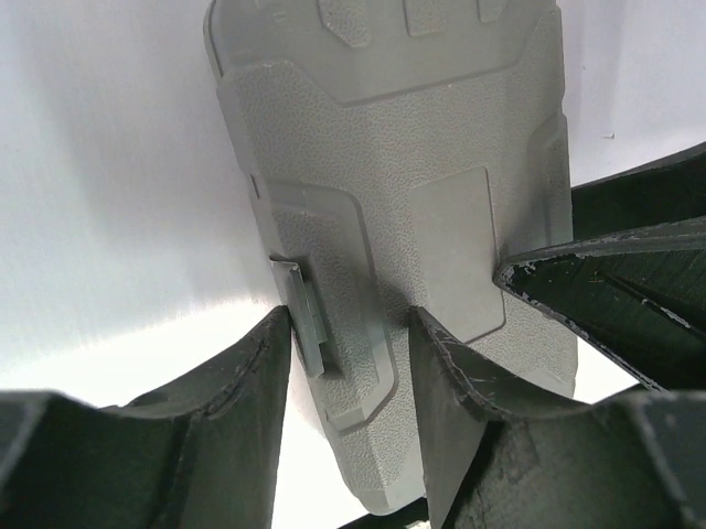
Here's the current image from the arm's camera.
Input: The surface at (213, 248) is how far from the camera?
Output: 162mm.
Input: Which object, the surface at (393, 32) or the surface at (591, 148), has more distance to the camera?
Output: The surface at (591, 148).
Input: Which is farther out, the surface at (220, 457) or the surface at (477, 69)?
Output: The surface at (477, 69).
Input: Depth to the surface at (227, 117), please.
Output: 128mm.
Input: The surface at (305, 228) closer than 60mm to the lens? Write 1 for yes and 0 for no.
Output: 0
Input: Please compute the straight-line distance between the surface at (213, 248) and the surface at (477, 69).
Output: 111mm.
